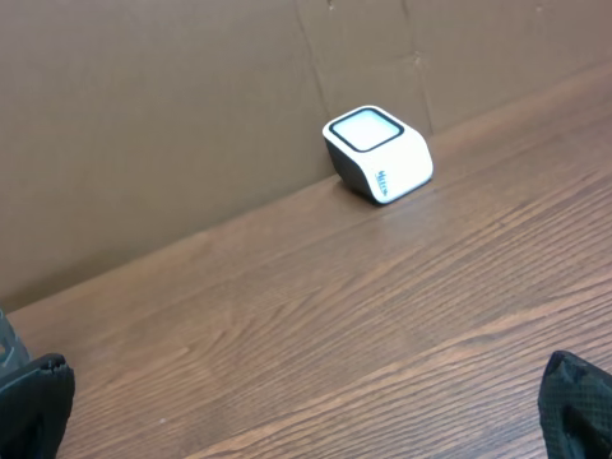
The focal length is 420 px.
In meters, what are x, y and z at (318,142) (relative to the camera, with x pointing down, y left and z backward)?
(-0.130, -0.017, -0.617)

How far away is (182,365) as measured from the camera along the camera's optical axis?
0.377 m

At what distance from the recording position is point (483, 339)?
0.297 metres

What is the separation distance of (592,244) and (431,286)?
13.1cm

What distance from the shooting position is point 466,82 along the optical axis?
2.046 ft

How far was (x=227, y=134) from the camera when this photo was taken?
0.584 meters

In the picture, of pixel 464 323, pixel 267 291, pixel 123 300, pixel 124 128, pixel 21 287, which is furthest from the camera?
pixel 21 287

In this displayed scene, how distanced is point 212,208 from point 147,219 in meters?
0.098

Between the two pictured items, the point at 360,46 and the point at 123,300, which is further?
the point at 360,46

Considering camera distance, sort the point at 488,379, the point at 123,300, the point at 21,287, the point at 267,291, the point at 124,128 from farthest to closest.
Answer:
the point at 21,287, the point at 124,128, the point at 123,300, the point at 267,291, the point at 488,379

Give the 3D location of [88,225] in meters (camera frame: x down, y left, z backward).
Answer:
(-0.007, 0.322, -0.600)

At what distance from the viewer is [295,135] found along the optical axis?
1.984 ft

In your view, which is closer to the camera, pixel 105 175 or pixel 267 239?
pixel 267 239

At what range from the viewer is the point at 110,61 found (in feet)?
1.691

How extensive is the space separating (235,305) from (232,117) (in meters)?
0.278

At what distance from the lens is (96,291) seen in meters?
0.564

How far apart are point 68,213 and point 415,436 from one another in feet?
1.802

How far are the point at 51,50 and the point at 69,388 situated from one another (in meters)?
0.545

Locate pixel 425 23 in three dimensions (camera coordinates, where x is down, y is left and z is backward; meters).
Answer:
(-0.285, -0.164, -0.576)

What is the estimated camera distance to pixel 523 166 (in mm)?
474

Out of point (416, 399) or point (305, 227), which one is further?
point (305, 227)

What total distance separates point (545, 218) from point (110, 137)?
0.527 meters

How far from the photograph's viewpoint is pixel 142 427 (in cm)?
32.9
